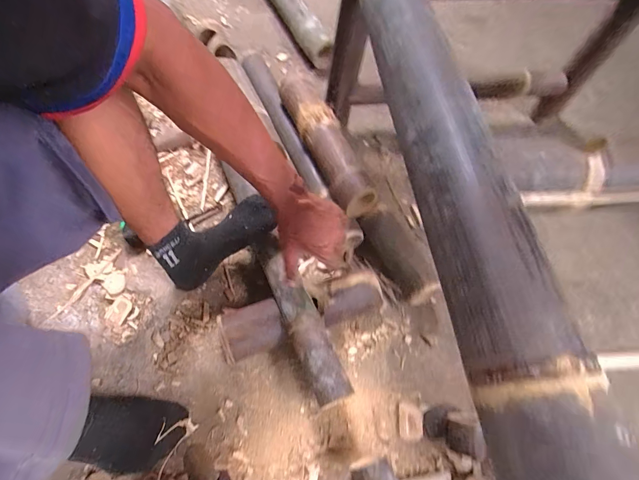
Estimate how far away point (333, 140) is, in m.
0.658
